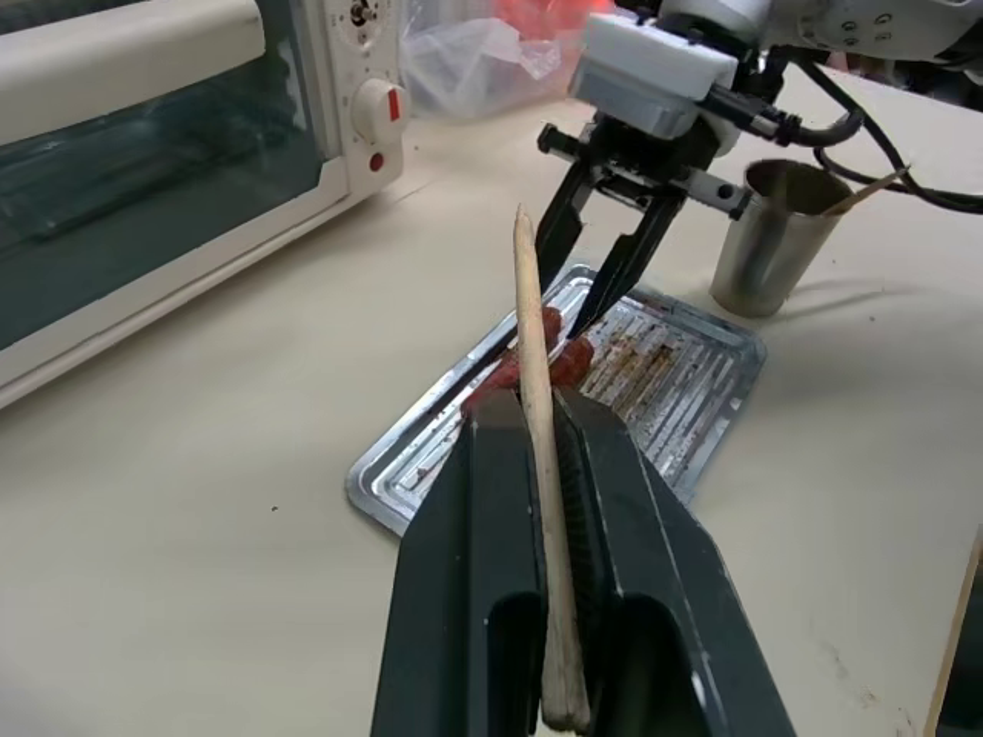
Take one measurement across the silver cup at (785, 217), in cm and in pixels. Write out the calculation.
Real size ≈ 9.5 cm
Edges: (753, 316), (803, 164)
Size in the image = sqrt((803 - 753)^2 + (316 - 164)^2) = 160 px
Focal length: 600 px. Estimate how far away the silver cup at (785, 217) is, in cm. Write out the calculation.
Distance = focal length * real size / size in the image = 600 * 9.5 / 160 = 35.6 cm
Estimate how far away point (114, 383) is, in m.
0.329
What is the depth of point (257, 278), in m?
0.390
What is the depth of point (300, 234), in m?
0.390
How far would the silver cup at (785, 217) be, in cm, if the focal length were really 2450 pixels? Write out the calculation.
Distance = focal length * real size / size in the image = 2450 * 9.5 / 160 = 145.5 cm
